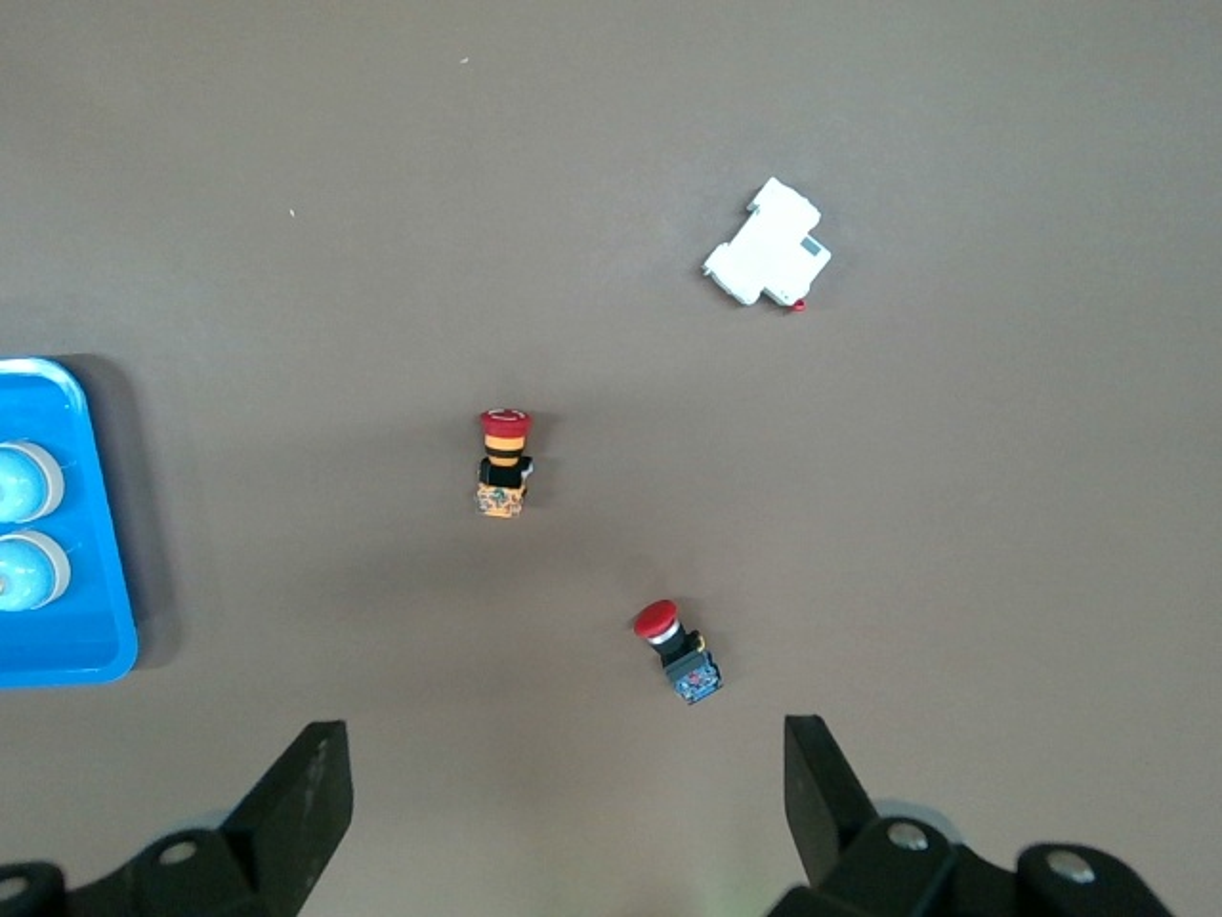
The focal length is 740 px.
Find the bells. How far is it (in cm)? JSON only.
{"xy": [21, 482], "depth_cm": 55.5}
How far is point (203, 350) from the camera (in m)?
0.56
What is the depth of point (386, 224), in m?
0.54
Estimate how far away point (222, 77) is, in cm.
52.3
